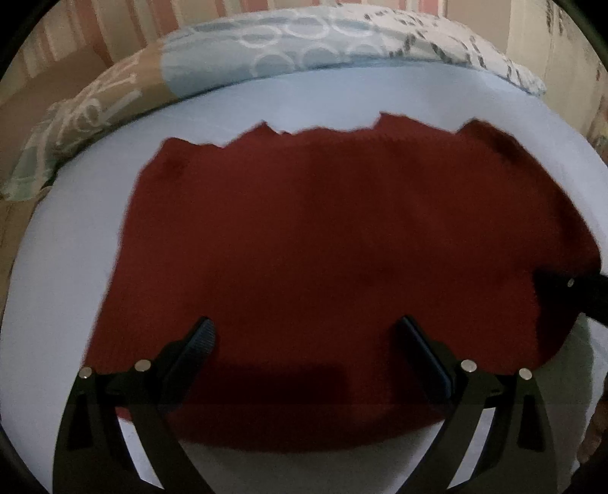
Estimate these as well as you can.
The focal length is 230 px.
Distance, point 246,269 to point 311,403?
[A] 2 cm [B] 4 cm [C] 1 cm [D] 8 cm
D

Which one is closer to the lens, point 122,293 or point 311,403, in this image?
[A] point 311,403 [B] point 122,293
A

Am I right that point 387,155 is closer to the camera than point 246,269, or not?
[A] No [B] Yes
A

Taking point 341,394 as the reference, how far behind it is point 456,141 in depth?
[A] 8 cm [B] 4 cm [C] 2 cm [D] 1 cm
A

